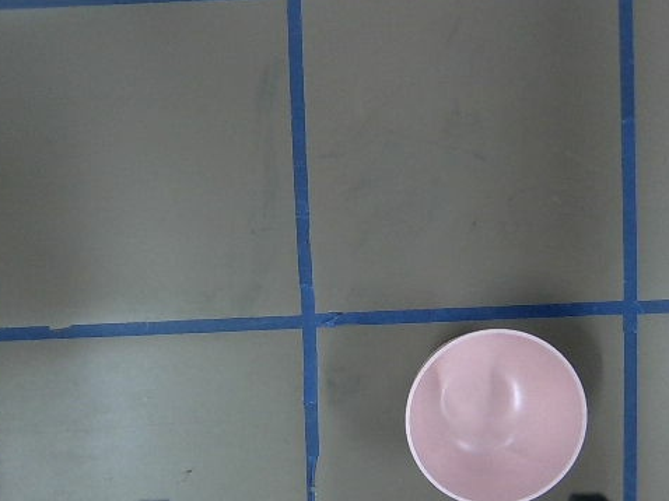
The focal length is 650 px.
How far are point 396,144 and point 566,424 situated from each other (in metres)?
0.23

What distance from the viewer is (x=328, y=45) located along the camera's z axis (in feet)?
1.53

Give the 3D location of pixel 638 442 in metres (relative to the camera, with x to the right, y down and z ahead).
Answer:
(0.226, 0.143, 0.482)

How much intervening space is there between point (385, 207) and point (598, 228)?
6.09 inches

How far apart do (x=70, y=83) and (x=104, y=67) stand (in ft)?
0.09

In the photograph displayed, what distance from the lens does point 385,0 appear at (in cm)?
46.8

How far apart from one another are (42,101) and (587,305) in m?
0.42

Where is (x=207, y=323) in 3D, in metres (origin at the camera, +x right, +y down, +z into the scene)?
(-0.092, 0.054, 0.470)

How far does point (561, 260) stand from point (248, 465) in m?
0.27

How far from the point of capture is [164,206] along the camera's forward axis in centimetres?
46.7

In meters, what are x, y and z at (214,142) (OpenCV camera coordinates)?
(-0.086, -0.077, 0.467)

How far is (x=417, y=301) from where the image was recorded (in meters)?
0.47

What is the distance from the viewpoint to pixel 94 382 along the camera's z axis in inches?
18.46

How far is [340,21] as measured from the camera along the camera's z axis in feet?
1.53

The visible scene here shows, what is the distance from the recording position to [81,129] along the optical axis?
46.4 cm

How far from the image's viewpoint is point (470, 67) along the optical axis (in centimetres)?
47.1

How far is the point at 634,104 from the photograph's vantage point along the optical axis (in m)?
0.47

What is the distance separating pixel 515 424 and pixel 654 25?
11.86 inches
